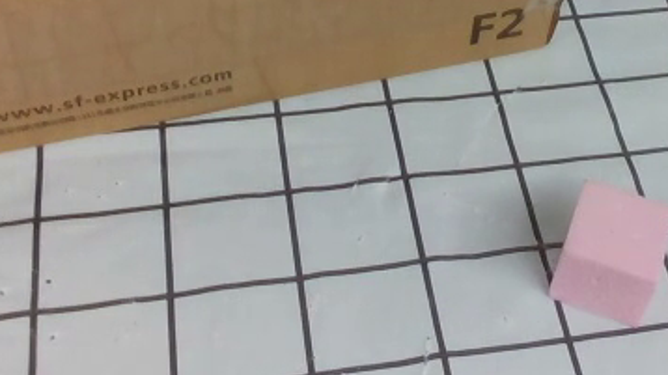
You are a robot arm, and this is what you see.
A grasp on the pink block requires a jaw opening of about 3.4 cm.
